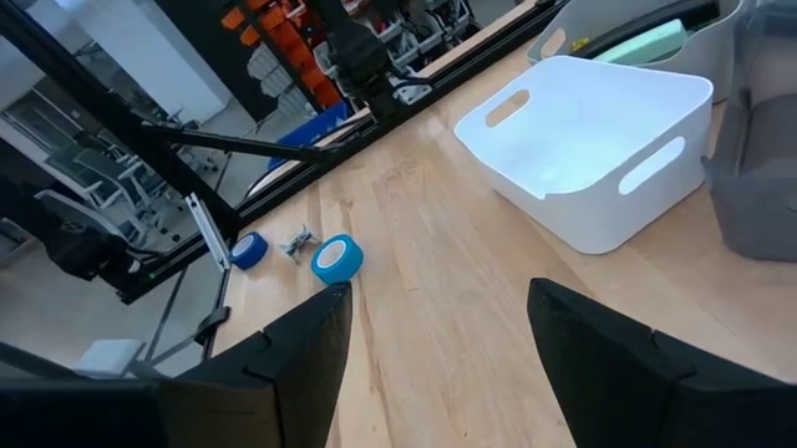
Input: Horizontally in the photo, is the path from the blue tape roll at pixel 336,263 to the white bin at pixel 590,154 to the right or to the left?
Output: right
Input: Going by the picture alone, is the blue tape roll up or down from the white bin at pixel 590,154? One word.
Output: down
